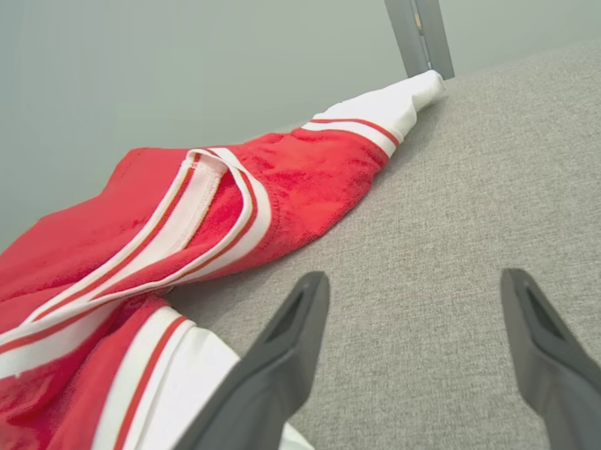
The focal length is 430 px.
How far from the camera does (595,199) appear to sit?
0.615ft

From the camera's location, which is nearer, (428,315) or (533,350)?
(533,350)

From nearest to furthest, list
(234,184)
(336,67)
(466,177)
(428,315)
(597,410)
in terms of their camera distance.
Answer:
(597,410), (428,315), (466,177), (234,184), (336,67)

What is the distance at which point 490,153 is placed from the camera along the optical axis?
253 mm

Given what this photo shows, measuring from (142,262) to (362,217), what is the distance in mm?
119

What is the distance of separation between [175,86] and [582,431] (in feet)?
2.712

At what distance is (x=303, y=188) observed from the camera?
10.57 inches

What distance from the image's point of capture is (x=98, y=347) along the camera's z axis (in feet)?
0.711

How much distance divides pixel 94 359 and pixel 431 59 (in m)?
0.642

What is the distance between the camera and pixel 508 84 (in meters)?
0.324

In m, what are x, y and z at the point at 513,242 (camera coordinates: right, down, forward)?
(0.100, 0.008, 0.191)

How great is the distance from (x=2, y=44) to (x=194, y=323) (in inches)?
32.16

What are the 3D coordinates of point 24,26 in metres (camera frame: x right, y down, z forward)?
(-0.434, -0.316, 0.800)

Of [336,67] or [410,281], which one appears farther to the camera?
[336,67]

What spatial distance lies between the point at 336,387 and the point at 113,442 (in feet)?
0.301

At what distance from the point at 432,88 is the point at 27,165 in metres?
0.913

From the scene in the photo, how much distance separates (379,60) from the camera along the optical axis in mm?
692

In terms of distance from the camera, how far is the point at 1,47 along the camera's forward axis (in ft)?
2.727

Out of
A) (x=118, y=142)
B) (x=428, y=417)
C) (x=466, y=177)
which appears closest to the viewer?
(x=428, y=417)

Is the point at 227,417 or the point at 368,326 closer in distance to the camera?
the point at 227,417

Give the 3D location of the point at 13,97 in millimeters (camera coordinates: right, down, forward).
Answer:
(-498, -225, 887)

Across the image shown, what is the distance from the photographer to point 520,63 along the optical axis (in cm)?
36.4

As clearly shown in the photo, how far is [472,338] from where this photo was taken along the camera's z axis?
16.5 cm
